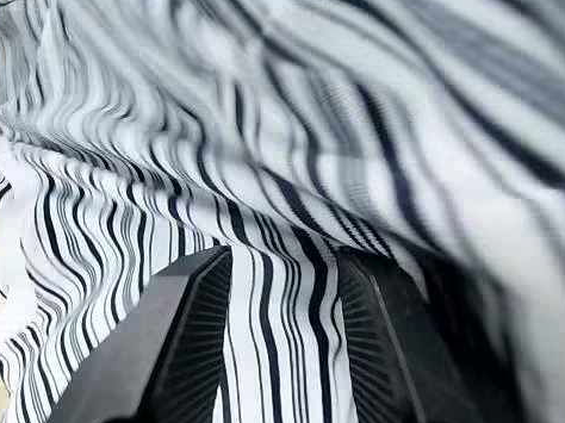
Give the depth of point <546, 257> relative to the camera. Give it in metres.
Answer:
Point <546, 257> sits about 0.059 m away.
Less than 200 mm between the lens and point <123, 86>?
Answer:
Yes.
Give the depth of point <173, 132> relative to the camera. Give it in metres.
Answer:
Somewhere near 0.123 m.
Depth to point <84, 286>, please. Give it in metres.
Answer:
Roughly 0.172 m from the viewpoint.
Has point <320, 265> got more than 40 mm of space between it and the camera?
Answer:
Yes.
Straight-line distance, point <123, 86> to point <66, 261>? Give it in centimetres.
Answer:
Best guess: 9.4 cm.
